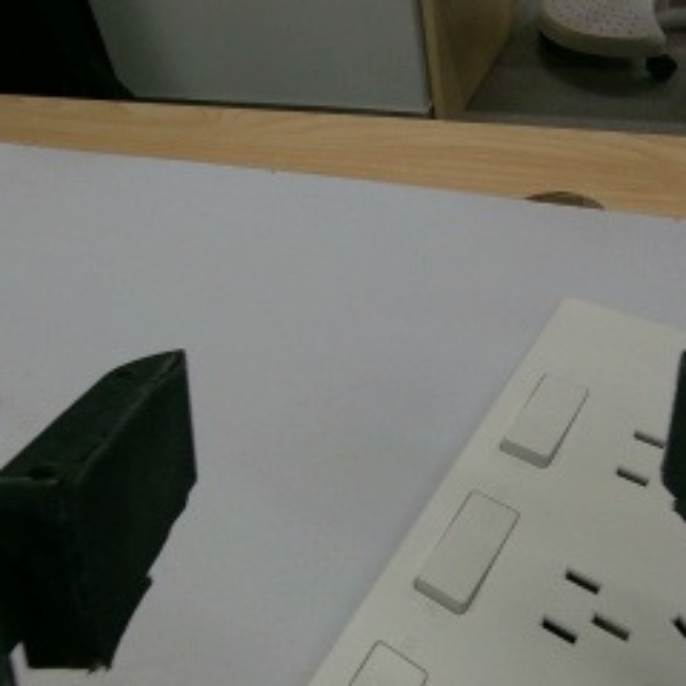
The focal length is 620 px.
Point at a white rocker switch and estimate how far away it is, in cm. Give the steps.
Position in the image: (533, 438)
Endpoints: (525, 409), (565, 431)
Size in the image = √((565 - 525)² + (431 - 409)²) = 46 px
True size ≈ 1.2 cm
Distance from the camera = focal length · true size / size in the image = 620 · 1.2 / 46 = 16.2 cm
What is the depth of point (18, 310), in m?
0.293
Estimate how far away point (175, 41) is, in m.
1.499
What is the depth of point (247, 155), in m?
0.397
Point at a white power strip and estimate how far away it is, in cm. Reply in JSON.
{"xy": [553, 584], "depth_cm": 14.4}
